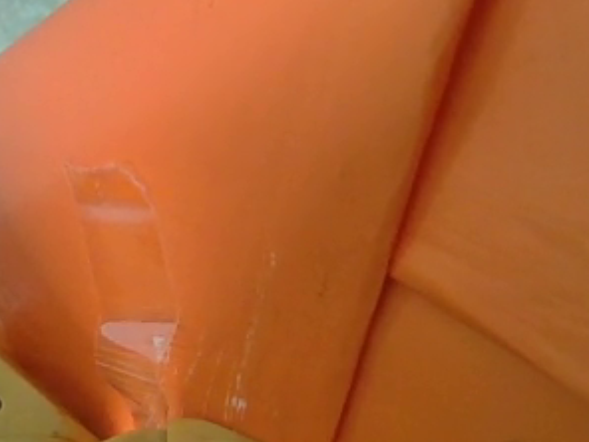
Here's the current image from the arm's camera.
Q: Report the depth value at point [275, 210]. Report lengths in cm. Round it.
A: 8 centimetres.
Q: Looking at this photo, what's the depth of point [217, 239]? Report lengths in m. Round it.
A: 0.09 metres.
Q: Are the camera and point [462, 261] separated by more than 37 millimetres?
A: Yes.
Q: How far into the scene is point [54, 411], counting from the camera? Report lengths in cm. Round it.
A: 10 centimetres.
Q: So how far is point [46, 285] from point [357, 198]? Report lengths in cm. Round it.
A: 6 centimetres.
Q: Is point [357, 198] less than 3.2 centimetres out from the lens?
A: No.
